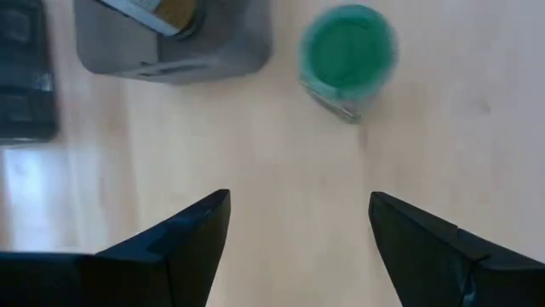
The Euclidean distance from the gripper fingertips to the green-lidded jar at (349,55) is 7 centimeters.
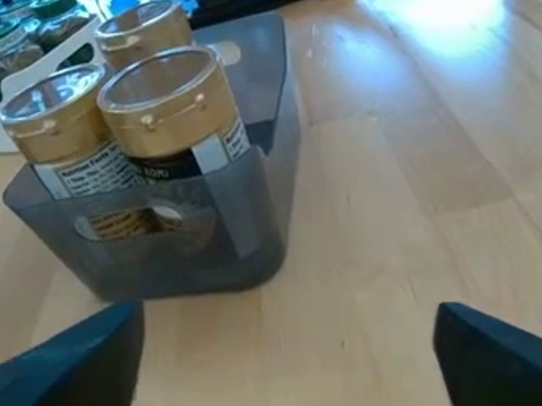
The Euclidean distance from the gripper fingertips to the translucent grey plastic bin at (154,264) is 17 centimeters.
